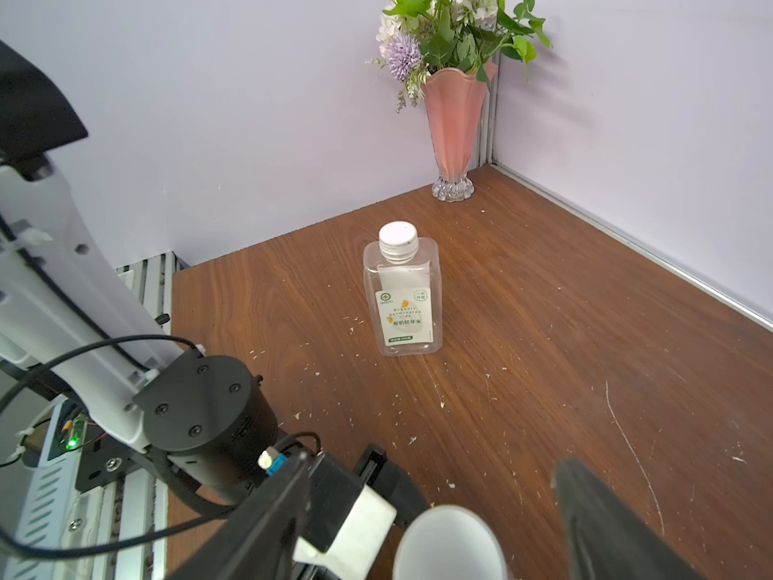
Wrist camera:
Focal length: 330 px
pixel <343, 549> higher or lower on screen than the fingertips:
lower
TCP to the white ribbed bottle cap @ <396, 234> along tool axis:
26 cm
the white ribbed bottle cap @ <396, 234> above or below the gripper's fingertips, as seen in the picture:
above
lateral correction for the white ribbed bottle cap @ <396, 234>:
left
